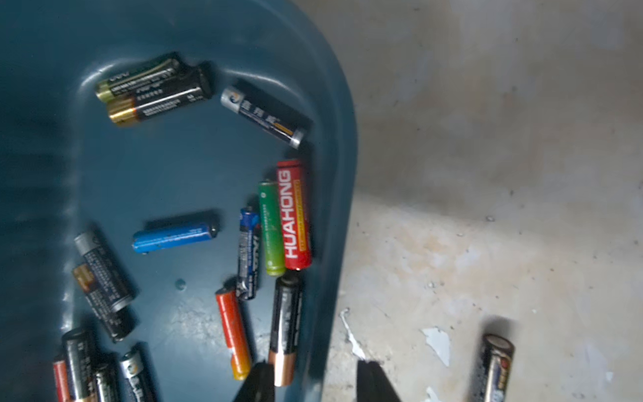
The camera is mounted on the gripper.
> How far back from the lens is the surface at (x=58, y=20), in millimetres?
117
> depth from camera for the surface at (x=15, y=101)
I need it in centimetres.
13.3
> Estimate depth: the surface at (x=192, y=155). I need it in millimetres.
163
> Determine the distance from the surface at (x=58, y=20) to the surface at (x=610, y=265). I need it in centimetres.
25.2
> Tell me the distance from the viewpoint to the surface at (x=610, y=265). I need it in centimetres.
16.2
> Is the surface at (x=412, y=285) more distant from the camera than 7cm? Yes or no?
yes
